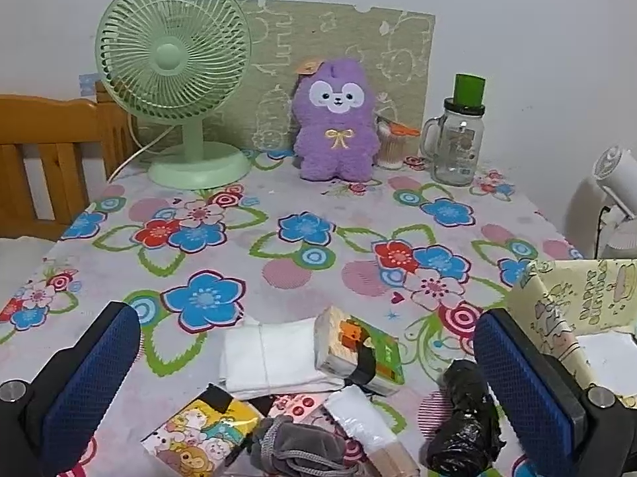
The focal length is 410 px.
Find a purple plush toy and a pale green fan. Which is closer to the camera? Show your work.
Purple plush toy: pixel (337, 124), depth ≈ 64.4 cm
Pale green fan: pixel (173, 73), depth ≈ 49.3 cm
Compare the depths: 49.3 < 64.4
Closer to the camera: pale green fan
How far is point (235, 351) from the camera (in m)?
0.300
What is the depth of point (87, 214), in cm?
52.1
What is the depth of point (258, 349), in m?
0.298
